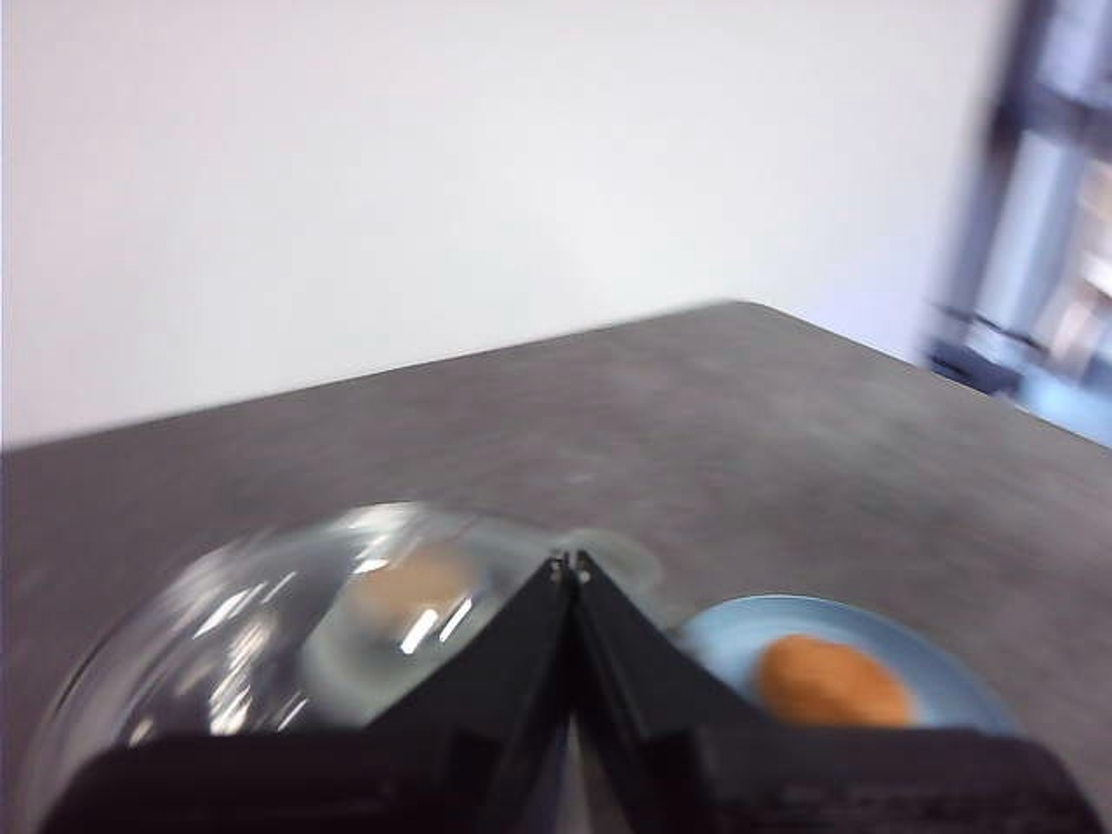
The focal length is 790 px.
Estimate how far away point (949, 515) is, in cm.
70.7
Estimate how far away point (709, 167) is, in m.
1.03
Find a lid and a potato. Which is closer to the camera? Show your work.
Lid: pixel (226, 626), depth: about 34.1 cm
Potato: pixel (833, 680), depth: about 44.1 cm
Comparison: 34.1 < 44.1
Closer to the camera: lid
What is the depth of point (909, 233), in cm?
137.6
